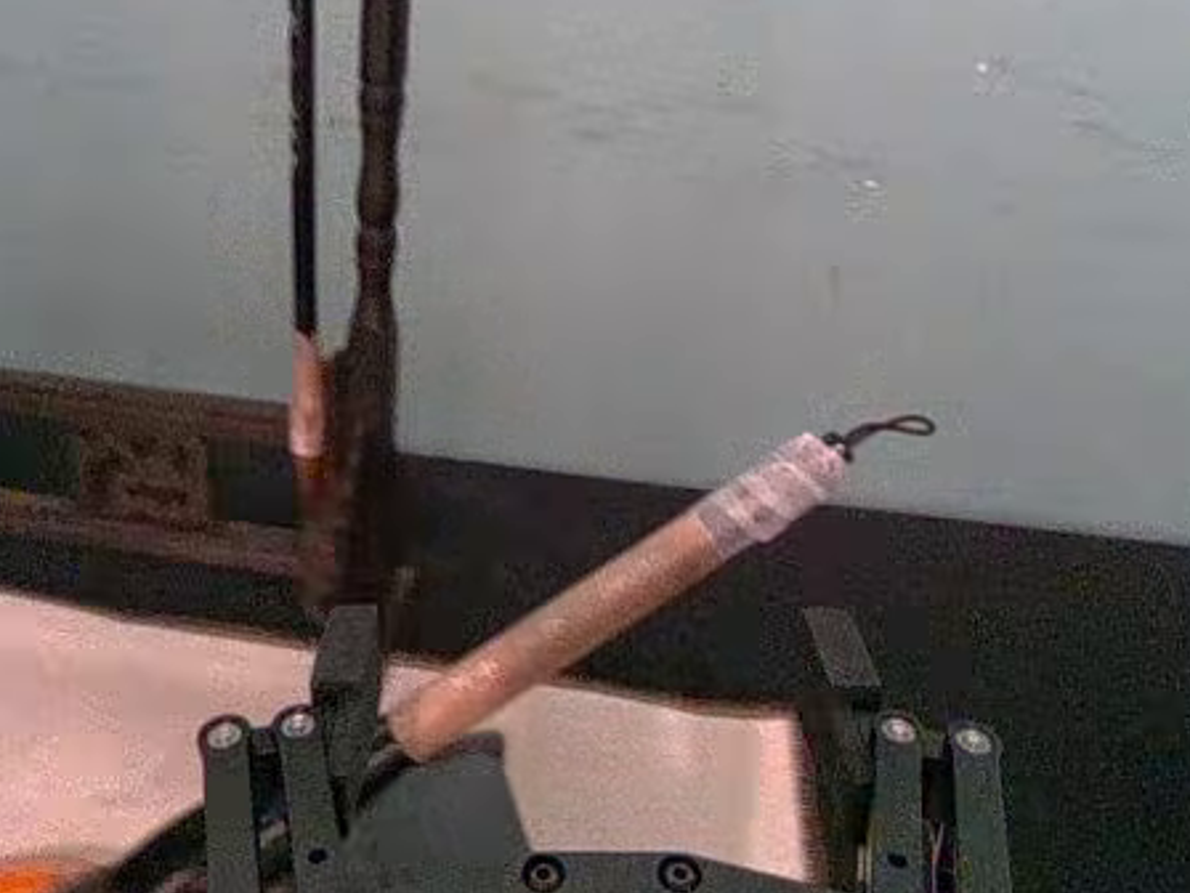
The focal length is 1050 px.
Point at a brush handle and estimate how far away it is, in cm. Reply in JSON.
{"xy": [601, 609], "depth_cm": 22.8}
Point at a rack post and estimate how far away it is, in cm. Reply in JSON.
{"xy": [383, 150], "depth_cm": 29.1}
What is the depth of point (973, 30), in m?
0.422
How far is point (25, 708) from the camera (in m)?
0.345
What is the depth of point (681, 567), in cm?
22.7
